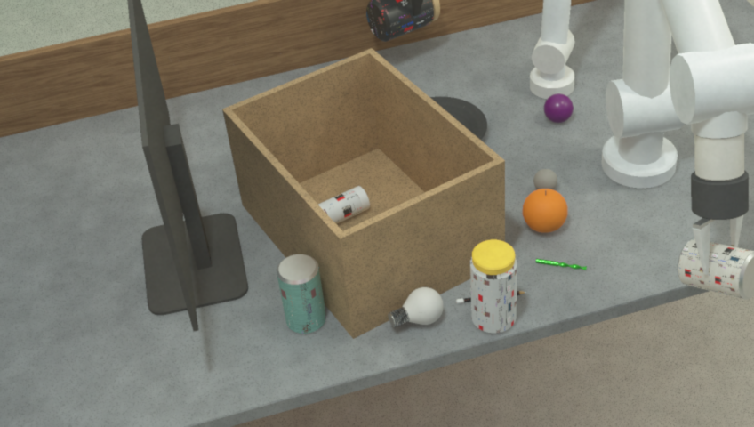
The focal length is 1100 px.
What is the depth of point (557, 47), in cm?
210.8
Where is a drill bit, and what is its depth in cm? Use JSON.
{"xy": [559, 264], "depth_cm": 183.5}
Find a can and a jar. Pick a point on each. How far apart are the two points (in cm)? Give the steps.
Can: pixel (301, 294), depth ≈ 170.3 cm
Jar: pixel (493, 286), depth ≈ 166.2 cm
Difference across the image ≈ 29.4 cm
Depth difference = 170.3 − 166.2 = 4.1 cm
Straight-line distance = √(difference across the image² + depth difference²) = √(29.4² + 4.1²) = 29.7 cm
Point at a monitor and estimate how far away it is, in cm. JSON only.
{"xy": [177, 200], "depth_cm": 174.3}
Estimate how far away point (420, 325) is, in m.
1.765
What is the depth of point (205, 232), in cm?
195.4
